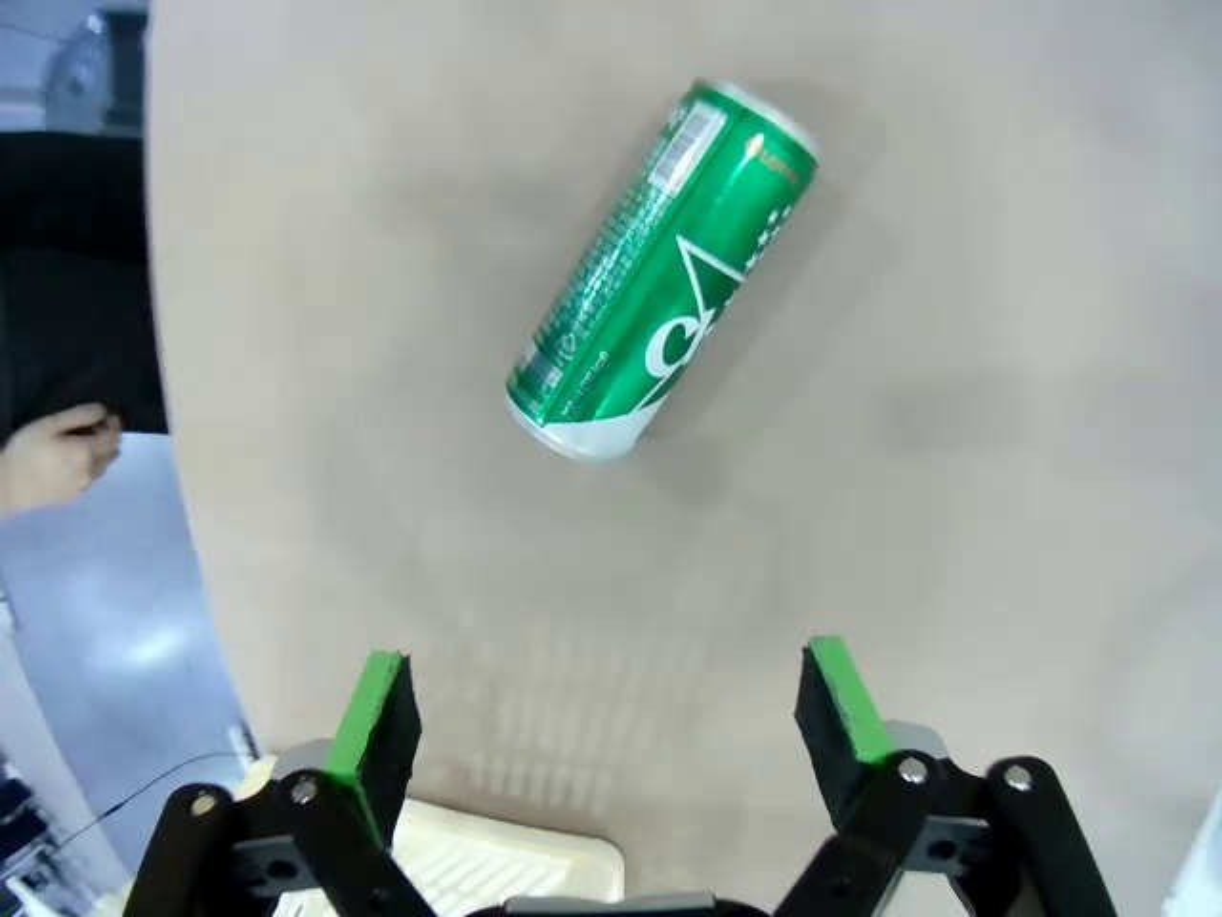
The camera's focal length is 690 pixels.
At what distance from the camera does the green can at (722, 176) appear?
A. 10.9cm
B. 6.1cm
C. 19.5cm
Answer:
C.
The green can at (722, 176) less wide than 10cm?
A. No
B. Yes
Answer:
B.
